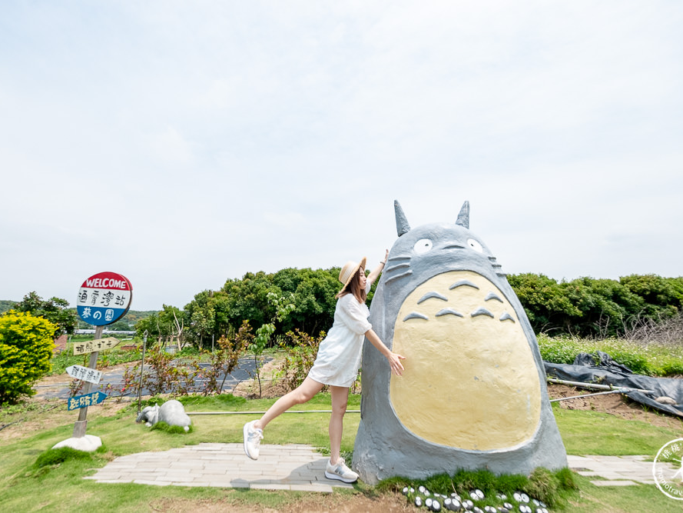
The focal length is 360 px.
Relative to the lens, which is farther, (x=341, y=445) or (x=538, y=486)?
(x=341, y=445)

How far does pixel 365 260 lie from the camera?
348 cm

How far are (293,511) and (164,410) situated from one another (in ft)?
11.0

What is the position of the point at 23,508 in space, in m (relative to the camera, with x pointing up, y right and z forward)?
(-1.94, -2.45, 2.76)

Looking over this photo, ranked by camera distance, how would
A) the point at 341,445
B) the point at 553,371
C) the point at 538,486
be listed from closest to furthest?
the point at 538,486, the point at 341,445, the point at 553,371

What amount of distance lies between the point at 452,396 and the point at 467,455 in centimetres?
47

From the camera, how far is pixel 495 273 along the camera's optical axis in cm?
361

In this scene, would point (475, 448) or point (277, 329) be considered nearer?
point (475, 448)

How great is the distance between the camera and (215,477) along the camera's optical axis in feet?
11.0

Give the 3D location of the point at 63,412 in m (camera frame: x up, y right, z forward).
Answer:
(-3.30, -5.84, 7.52)

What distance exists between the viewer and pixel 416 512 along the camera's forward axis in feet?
8.76

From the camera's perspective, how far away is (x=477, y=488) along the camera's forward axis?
2.79 metres

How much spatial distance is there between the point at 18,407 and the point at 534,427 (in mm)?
10082

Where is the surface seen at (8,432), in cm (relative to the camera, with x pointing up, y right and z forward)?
(-296, -557, 599)

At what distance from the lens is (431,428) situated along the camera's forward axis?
300 centimetres

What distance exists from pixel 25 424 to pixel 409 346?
746 centimetres

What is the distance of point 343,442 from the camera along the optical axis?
441 centimetres

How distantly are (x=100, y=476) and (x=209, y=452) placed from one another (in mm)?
1075

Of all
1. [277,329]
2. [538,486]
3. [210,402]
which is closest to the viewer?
[538,486]

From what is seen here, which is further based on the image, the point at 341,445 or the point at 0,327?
the point at 0,327

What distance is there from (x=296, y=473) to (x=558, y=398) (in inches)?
238

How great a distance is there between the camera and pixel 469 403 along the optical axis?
2959 millimetres

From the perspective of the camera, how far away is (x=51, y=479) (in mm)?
3299
